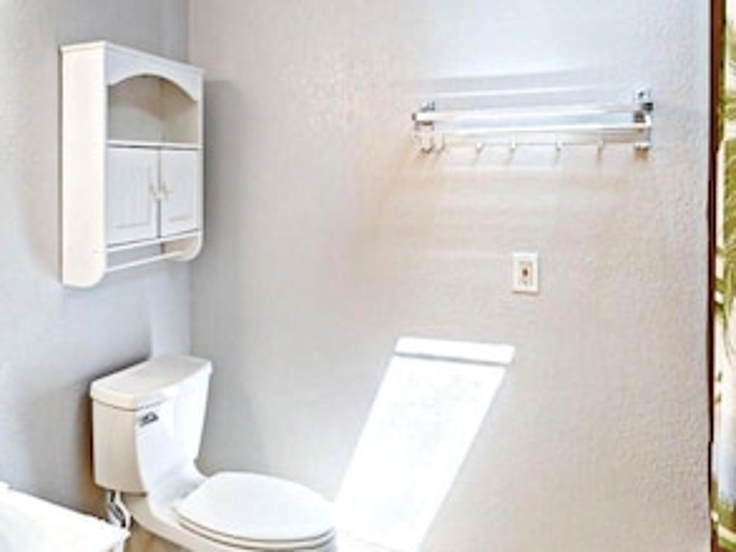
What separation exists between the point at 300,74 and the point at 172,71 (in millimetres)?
445

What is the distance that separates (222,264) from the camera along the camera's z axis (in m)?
2.51

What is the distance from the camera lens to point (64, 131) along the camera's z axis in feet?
6.09

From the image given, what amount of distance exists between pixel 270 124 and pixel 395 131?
0.45m

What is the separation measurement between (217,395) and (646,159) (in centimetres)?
158

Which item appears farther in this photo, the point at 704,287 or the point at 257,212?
the point at 257,212

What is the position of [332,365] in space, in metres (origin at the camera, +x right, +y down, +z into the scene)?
(-0.14, 0.30, 2.39)

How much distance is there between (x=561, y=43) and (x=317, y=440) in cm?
144

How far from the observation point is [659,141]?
6.68ft

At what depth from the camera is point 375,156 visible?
230cm

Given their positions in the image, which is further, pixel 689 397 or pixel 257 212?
pixel 257 212

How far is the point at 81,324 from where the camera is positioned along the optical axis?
1.99 meters

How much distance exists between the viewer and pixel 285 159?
7.89ft

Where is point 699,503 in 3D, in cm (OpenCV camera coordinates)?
(86, 61, 207)

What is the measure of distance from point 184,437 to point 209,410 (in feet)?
1.39

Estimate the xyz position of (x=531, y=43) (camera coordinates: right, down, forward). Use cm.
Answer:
(44, -66, 214)

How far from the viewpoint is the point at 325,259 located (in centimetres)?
238

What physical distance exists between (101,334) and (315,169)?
90cm

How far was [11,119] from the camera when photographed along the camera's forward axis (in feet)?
5.56

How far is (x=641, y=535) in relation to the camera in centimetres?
212
